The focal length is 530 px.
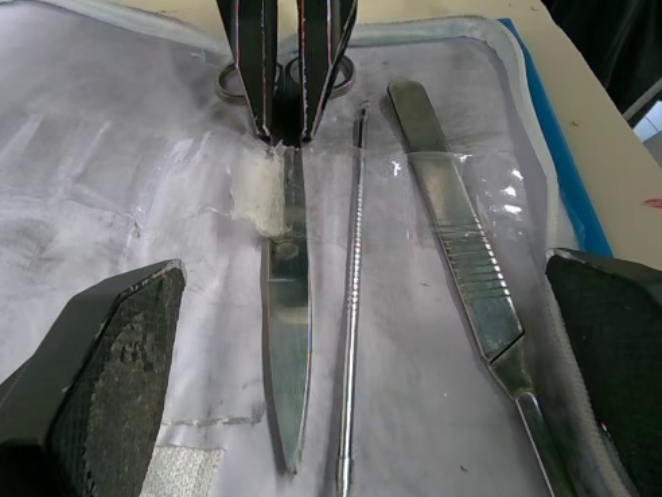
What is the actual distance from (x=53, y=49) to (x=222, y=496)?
14.4 cm

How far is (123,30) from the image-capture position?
0.167 m

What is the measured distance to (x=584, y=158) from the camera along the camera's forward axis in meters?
0.128

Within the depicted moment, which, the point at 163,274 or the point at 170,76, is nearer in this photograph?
the point at 163,274

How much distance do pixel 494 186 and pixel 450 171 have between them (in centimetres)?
1.0

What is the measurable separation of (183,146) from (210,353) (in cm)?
5.9

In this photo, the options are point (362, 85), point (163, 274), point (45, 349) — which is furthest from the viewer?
point (362, 85)

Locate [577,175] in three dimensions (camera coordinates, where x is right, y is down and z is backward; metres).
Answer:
(0.055, -0.016, -0.118)

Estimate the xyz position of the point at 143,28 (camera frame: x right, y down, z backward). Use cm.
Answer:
(-6.1, -7.1, -16.5)

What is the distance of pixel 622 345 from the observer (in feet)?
0.251

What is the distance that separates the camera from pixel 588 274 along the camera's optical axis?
85 millimetres

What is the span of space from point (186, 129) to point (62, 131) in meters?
0.032

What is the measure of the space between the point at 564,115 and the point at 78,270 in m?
0.124

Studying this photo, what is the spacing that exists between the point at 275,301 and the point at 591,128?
0.305 feet

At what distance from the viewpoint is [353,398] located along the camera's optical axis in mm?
91

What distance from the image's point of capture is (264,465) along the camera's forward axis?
0.278 feet

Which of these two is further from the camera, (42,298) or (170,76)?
(170,76)

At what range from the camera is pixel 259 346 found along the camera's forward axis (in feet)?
0.324

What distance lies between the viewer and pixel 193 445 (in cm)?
8.7

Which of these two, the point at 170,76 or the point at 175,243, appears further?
the point at 170,76

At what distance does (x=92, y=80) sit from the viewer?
150mm

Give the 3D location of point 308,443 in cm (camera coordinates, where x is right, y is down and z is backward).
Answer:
(-0.4, 3.1, -8.7)

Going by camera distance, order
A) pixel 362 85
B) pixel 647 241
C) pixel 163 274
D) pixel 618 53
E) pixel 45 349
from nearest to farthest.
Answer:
pixel 45 349 < pixel 163 274 < pixel 647 241 < pixel 362 85 < pixel 618 53
